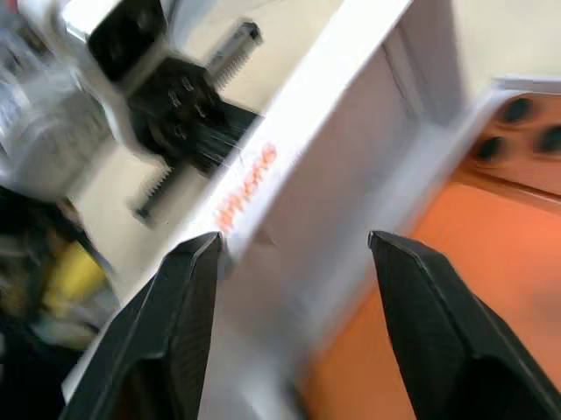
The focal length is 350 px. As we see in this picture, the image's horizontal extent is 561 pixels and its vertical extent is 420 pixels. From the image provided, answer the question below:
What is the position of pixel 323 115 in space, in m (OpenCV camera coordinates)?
(0.015, -0.030, 0.111)

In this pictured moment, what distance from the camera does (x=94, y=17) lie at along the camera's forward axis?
13.2 cm

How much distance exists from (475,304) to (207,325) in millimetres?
55

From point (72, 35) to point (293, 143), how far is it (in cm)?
10.1

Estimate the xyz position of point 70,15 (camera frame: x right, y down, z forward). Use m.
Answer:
(-0.080, -0.075, 0.132)

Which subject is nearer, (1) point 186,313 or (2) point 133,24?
(1) point 186,313

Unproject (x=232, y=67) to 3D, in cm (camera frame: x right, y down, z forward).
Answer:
(-2.4, -7.7, 19.0)

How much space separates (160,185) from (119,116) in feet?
0.138

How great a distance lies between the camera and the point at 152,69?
0.557 feet

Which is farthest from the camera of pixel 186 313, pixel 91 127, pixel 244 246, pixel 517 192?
pixel 91 127

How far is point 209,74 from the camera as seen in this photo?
0.574 ft

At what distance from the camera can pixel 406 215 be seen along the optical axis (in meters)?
0.176

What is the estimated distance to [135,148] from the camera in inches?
7.27

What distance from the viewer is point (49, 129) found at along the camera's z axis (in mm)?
192

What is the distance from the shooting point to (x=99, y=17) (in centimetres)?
13.2

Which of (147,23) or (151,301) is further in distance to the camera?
(147,23)

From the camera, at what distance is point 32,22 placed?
139mm

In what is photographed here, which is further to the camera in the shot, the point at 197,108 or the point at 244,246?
the point at 197,108

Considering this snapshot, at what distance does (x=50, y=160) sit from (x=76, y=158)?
0.047ft

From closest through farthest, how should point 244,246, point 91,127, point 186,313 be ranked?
point 186,313
point 244,246
point 91,127

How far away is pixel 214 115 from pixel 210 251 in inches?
4.37

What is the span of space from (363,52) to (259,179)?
0.180 ft

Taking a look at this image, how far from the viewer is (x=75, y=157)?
0.689 ft
